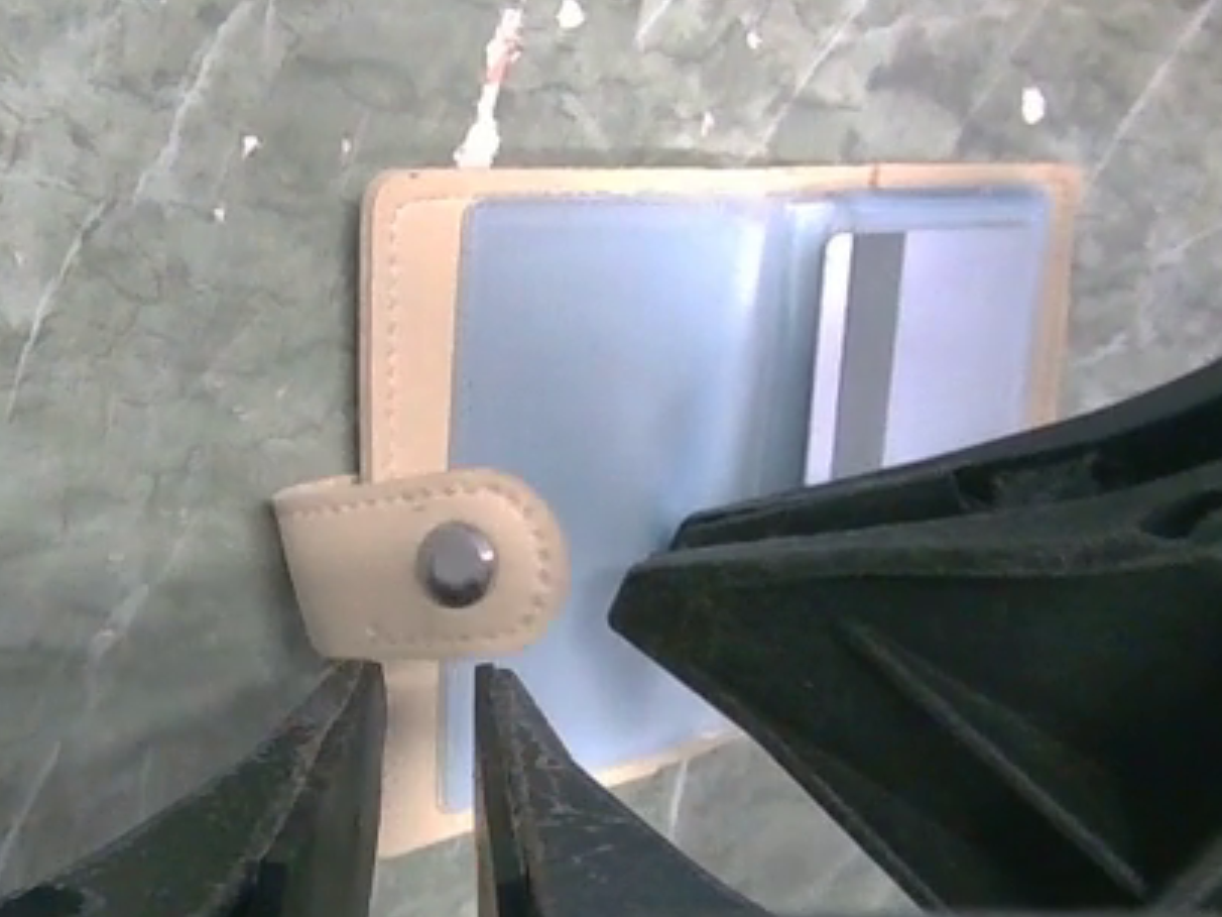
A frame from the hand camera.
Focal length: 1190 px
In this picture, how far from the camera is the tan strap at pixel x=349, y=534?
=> The distance between the lens and the tan strap at pixel x=349, y=534 is 0.159 metres.
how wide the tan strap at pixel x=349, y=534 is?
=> The breadth of the tan strap at pixel x=349, y=534 is about 0.025 metres.
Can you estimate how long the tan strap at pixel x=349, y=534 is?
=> Measured along its longest side, the tan strap at pixel x=349, y=534 is about 0.037 metres.
